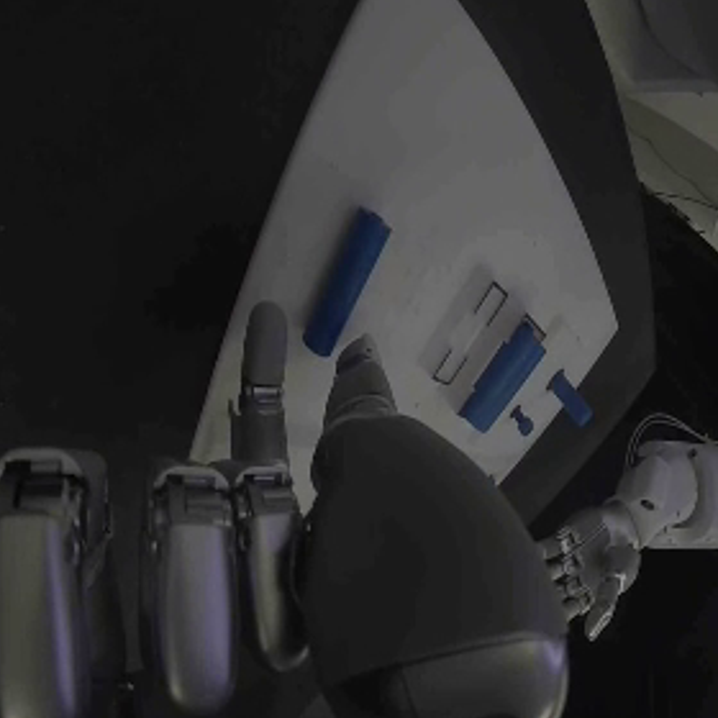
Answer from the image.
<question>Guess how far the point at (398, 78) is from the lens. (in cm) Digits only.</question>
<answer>11.5</answer>
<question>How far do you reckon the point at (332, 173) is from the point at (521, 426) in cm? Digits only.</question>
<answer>23.8</answer>
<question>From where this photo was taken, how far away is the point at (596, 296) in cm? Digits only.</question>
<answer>27.7</answer>
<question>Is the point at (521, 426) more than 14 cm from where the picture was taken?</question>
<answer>Yes.</answer>
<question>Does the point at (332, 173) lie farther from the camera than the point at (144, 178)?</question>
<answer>Yes.</answer>
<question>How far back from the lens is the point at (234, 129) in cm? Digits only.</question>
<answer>10.2</answer>
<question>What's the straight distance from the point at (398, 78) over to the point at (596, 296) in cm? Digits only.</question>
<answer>25.8</answer>
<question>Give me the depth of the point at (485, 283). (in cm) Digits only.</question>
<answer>19.4</answer>
